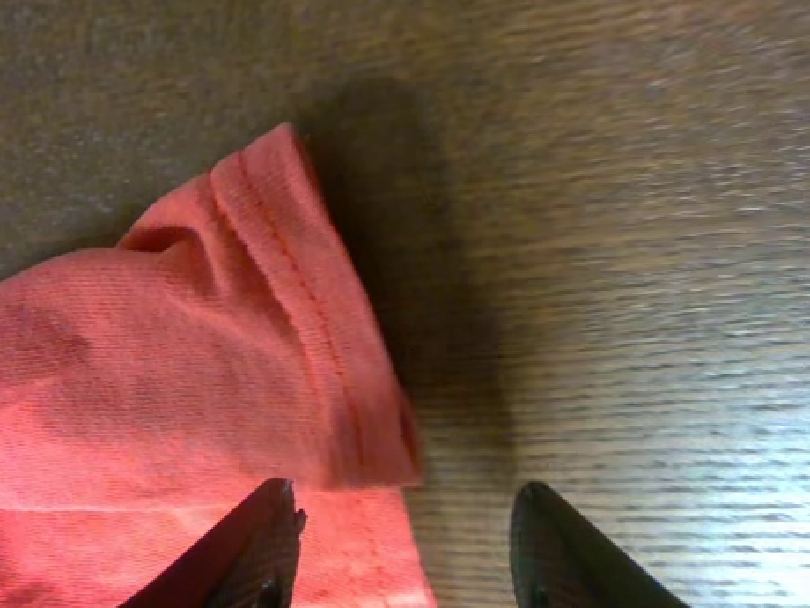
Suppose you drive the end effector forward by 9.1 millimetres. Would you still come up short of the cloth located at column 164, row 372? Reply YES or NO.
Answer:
YES
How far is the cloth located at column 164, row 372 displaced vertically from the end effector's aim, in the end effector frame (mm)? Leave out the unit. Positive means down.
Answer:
-13
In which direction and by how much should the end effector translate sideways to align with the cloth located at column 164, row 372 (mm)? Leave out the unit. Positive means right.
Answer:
-46
